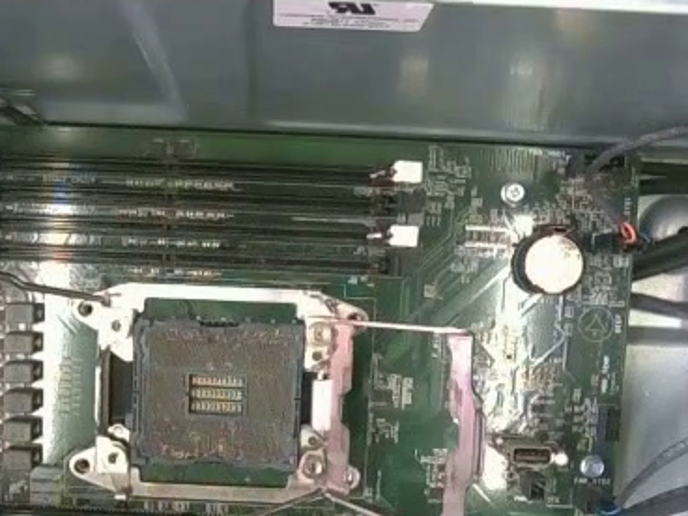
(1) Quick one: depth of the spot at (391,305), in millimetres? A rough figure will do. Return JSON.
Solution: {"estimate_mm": 265}
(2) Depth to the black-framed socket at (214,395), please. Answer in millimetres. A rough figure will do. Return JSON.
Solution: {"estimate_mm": 252}
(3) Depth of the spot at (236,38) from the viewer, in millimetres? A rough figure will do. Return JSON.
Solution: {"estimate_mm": 168}
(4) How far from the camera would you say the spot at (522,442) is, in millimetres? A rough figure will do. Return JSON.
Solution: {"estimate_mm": 262}
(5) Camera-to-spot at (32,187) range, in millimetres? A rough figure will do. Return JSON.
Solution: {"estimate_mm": 249}
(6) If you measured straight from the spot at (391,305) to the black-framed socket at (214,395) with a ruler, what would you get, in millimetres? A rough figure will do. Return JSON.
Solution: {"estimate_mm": 70}
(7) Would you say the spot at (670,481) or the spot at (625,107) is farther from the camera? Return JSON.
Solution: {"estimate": "spot at (670,481)"}
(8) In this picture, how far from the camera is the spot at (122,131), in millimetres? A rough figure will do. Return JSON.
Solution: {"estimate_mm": 256}
